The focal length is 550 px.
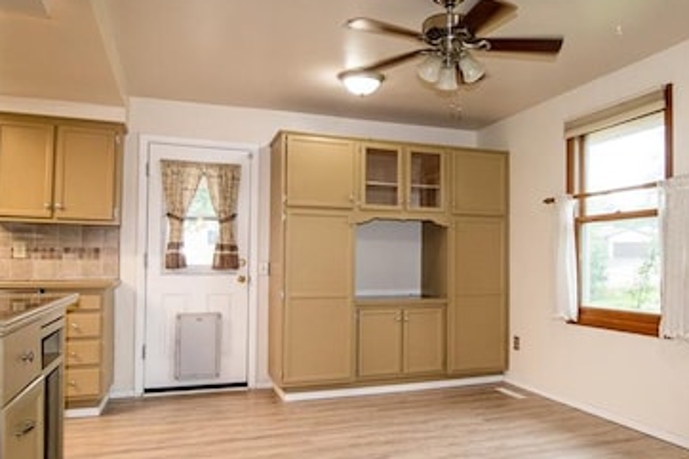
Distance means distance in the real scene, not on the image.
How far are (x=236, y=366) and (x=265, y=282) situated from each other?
0.79 m

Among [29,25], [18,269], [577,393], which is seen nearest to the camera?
[29,25]

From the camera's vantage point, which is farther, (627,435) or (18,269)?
(18,269)

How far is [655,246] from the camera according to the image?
3529 millimetres

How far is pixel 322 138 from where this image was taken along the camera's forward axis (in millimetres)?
4697

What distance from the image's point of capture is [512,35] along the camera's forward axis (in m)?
3.32

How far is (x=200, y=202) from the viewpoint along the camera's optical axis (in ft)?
16.9

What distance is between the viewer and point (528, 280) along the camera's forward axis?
479 cm

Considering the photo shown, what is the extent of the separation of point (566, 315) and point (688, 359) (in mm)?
1090

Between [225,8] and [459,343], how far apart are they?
327 cm

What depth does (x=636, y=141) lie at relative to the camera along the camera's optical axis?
3.72 meters

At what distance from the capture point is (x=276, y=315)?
15.7 feet

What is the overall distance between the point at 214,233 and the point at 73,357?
58.6 inches

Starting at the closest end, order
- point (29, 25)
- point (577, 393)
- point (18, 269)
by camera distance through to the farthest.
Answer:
1. point (29, 25)
2. point (577, 393)
3. point (18, 269)

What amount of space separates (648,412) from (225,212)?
3806 millimetres

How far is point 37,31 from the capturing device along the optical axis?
3299 millimetres

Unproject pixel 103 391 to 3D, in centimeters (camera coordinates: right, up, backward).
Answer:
(-178, -124, -443)

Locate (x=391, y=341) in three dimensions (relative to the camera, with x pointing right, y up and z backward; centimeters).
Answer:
(43, -98, -475)

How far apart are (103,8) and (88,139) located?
5.61 ft

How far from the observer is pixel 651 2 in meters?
2.83

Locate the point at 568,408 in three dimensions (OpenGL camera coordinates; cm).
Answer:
(176, -141, -406)

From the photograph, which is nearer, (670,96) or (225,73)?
(670,96)

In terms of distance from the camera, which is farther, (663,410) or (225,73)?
(225,73)
